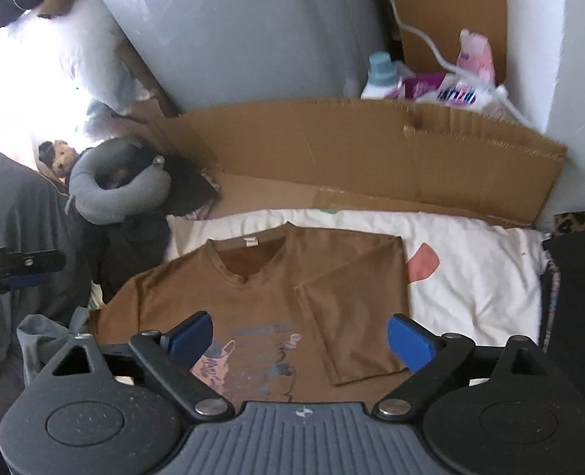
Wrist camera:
distance camera the grey neck pillow at [115, 193]
Report lengths in mm. Roughly is fine. Write numbers in words.

six hundred sixty-nine millimetres

Is the surface at [64, 306] nearer to the point the photo was taken from than the surface at [217, 358]? Yes or no?

no

Give me the depth of the white sheet at [477, 277]. Report lengths in mm. Roughly is fine. Write numbers in words.

four hundred thirty-seven millimetres

At what distance from the camera does the surface at [151, 65] appear (mm)? Roughly is fine. Write numbers in words.

five hundred ninety-three millimetres

If I'm looking through this camera, how far away is the brown T-shirt at [262, 302] (mm)? Roughly is fine. Write numbers in words.

five hundred sixty-two millimetres

How far is the grey neck pillow at [115, 193] away from the white sheet at [477, 277] (mm)? Roughly is fine. Write numbers in words.

seven hundred eighty-three millimetres

